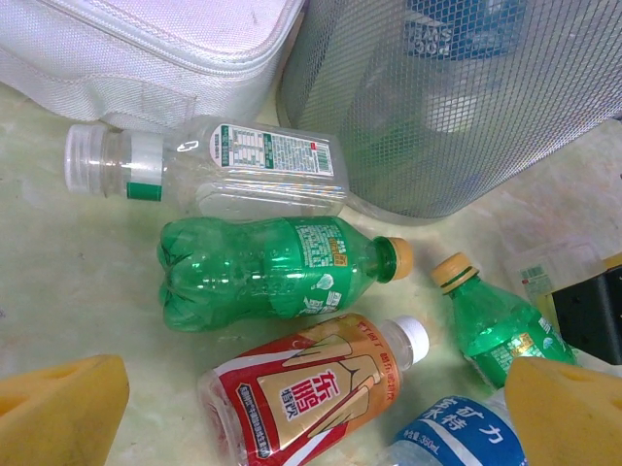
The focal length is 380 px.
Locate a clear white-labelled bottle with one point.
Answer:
[234, 165]

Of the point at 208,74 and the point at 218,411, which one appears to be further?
the point at 208,74

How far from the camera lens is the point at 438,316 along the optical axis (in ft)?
0.991

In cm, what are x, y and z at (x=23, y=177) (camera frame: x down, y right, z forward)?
(-3.3, -17.2, 22.6)

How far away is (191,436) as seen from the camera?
20.0 centimetres

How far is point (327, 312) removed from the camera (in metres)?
0.227

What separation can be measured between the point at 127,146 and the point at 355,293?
0.507 ft

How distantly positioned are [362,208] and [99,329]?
0.664 feet

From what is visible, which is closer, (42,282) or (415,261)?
(42,282)

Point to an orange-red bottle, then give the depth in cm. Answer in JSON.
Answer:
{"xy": [321, 384], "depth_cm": 18.1}

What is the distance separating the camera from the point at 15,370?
183 millimetres

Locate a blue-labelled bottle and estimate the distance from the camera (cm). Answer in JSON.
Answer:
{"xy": [458, 437], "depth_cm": 19.7}

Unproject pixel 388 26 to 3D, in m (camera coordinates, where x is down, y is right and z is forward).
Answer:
(-0.111, 0.042, 0.204)

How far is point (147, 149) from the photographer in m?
0.215

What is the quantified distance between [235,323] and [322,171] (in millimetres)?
109

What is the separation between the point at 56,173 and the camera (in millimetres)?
235

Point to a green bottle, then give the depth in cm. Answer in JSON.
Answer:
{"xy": [272, 272], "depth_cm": 19.9}

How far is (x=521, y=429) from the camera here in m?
0.087

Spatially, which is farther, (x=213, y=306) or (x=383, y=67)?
(x=383, y=67)

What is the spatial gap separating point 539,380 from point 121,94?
0.796ft

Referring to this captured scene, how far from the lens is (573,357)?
0.853ft
